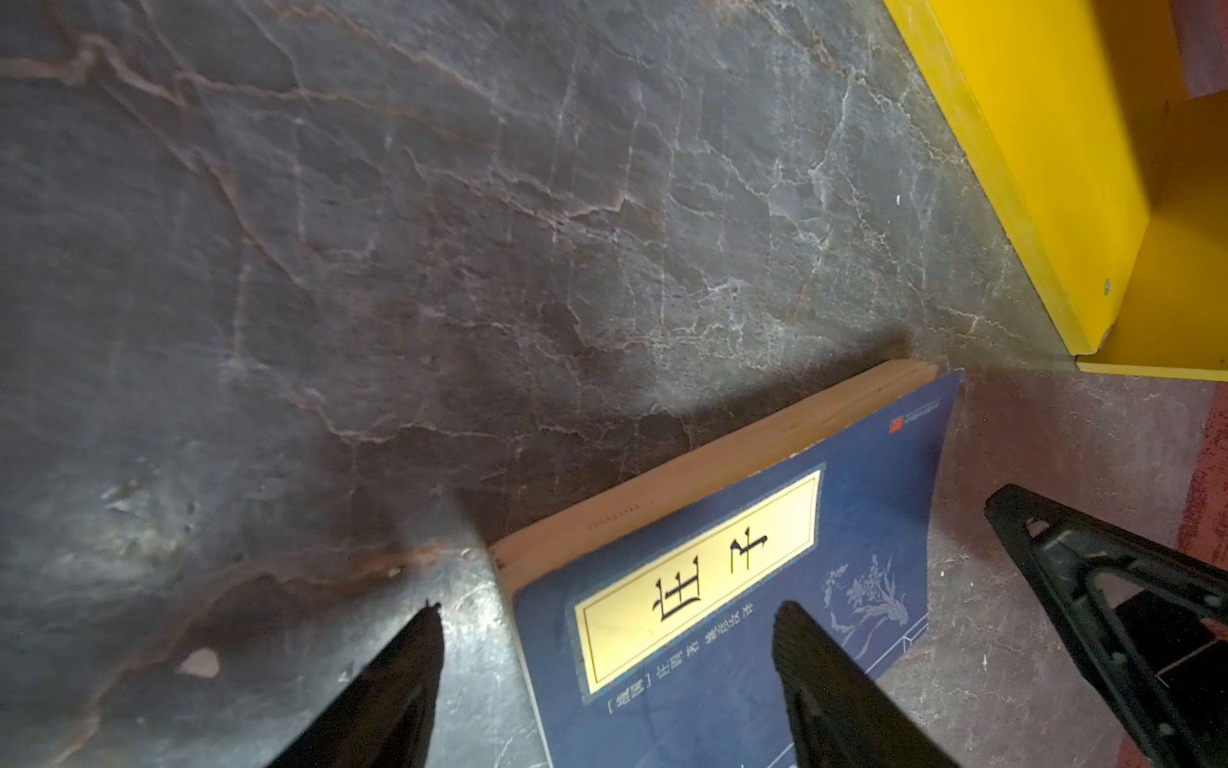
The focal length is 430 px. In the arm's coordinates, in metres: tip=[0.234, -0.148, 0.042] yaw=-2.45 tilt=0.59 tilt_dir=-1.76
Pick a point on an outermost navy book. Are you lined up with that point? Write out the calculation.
Outermost navy book: at (645, 625)
Where the gripper would land: (579, 597)
Error right in the picture ≈ 0.023 m
Error up in the picture ≈ -0.016 m
Picture right, in the arm's axes = (cos(yaw), sin(yaw)) = (cos(-2.45), sin(-2.45)) = (-0.770, -0.638)
Picture up, in the arm's axes = (-sin(yaw), cos(yaw)) = (0.638, -0.770)
Move = error right × picture right + error up × picture up = 0.023 × (-0.770, -0.638) + (-0.016) × (0.638, -0.770) = (-0.028, -0.002) m
Goal = tip + move = (0.234, -0.148) + (-0.028, -0.002) = (0.206, -0.150) m
Distance to move = √((-0.028)² + (-0.002)²) = 0.028 m
Lined up (within 0.02 m)? 0.028 ≥ 0.02, so no
